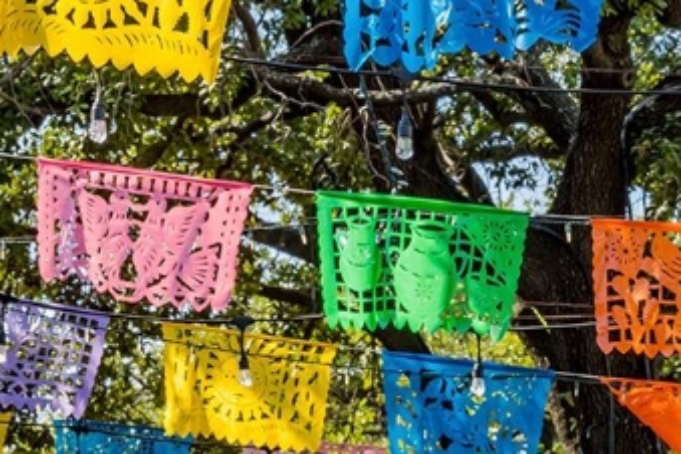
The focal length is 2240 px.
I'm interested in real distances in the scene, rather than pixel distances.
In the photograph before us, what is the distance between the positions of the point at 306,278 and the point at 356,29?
10.1 m

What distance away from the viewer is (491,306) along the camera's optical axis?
933 centimetres

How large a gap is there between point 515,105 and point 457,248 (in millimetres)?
7367

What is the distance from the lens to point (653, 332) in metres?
9.85

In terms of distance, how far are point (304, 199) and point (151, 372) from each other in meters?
1.81

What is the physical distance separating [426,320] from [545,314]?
18.7 ft

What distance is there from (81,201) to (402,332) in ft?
25.3

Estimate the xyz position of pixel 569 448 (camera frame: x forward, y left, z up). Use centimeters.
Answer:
(1507, -155, -150)

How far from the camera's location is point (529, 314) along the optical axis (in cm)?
1530

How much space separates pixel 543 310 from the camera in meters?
14.7

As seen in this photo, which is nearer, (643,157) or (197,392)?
(197,392)

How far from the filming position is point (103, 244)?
8969 mm

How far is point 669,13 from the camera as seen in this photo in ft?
42.5

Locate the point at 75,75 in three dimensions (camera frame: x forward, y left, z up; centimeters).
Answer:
(1408, 164, 94)

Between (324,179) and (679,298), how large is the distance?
5.84m

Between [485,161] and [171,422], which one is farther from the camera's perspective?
[485,161]

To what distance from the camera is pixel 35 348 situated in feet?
34.4

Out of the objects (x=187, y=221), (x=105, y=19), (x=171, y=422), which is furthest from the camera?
(x=171, y=422)

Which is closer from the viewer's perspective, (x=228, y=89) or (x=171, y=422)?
(x=171, y=422)

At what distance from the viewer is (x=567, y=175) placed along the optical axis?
570 inches

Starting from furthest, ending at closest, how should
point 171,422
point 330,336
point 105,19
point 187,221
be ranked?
point 330,336, point 171,422, point 187,221, point 105,19

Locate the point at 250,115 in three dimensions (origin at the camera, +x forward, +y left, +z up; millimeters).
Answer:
(15573, 622, 769)

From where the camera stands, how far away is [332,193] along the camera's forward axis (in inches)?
358
